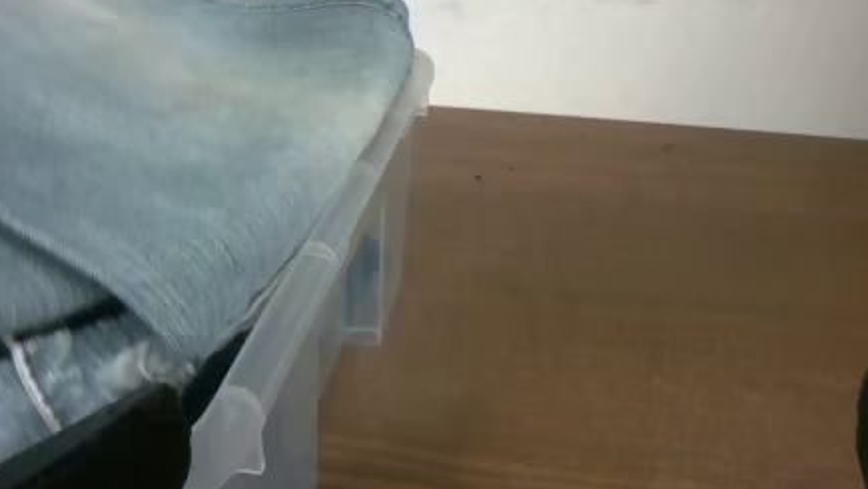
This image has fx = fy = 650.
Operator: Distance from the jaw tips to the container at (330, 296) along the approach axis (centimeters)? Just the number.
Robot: 8.6
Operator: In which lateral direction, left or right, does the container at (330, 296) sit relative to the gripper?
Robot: left
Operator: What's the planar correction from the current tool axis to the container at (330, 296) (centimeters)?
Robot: 4.8 to the left; 3.8 down
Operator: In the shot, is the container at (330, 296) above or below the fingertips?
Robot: above
